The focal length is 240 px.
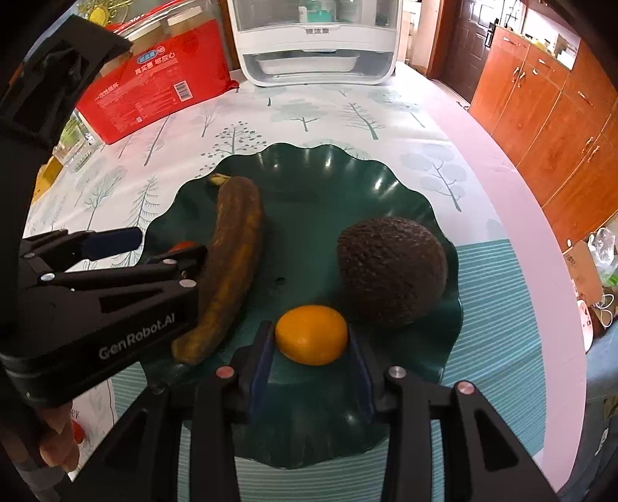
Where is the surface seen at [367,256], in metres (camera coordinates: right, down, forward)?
(0.029, -0.004, 0.118)

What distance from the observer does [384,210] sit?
0.558ft

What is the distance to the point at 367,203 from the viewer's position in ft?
0.574

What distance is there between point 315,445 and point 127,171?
15.11 inches

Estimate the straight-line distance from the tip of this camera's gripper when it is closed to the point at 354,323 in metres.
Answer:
0.032

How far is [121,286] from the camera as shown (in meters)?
0.073

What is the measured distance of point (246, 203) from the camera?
0.495ft

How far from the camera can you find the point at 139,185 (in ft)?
0.745

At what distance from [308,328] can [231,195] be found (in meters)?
0.108

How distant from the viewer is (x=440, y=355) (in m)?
0.119

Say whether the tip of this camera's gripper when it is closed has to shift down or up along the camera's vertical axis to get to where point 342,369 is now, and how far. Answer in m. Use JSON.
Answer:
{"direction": "down", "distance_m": 0.027}

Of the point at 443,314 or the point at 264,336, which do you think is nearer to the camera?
the point at 264,336

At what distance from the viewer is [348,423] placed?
0.364 ft

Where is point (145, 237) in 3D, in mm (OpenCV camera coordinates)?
(-136, -23, 159)

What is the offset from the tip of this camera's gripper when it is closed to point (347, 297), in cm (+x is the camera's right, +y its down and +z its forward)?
(2.4, -1.6, 2.4)

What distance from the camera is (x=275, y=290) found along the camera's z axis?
157 mm

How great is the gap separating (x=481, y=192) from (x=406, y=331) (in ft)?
0.618

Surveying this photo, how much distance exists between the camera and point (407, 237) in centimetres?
11.3

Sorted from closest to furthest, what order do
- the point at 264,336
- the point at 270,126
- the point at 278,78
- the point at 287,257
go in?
the point at 264,336 → the point at 287,257 → the point at 270,126 → the point at 278,78

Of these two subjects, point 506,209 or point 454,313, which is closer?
point 454,313

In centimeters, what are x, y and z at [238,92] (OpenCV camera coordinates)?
(-12.1, -29.1, 30.5)

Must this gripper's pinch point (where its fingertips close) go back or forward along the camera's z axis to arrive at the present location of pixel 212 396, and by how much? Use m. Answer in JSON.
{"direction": "back", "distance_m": 0.066}

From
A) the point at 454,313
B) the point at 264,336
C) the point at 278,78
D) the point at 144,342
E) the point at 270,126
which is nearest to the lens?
the point at 144,342

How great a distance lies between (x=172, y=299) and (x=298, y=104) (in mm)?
308

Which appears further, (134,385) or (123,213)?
(123,213)

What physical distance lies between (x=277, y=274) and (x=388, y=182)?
0.112 meters

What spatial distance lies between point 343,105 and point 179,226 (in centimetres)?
25.9
